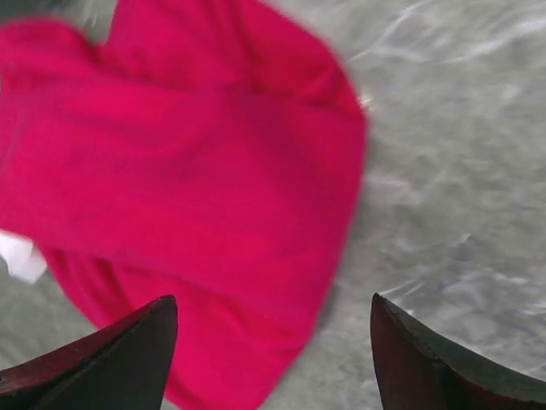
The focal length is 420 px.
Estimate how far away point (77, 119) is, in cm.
20.2
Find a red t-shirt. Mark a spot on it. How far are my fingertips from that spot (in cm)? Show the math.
Where the fingertips would meet: at (271, 306), depth ≈ 14.9 cm
Red t-shirt: at (181, 180), depth ≈ 19.1 cm
Forward = object depth - fingertip depth = 19.1 - 14.9 = 4.2 cm
Right of the fingertips ≈ -4.2 cm
Down from the fingertips ≈ -5.1 cm
Straight-line distance = √(forward² + right² + down²) = √(4.2² + (-4.2)² + (-5.1)²) = 7.8 cm
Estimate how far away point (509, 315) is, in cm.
25.4
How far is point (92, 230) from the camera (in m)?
0.220
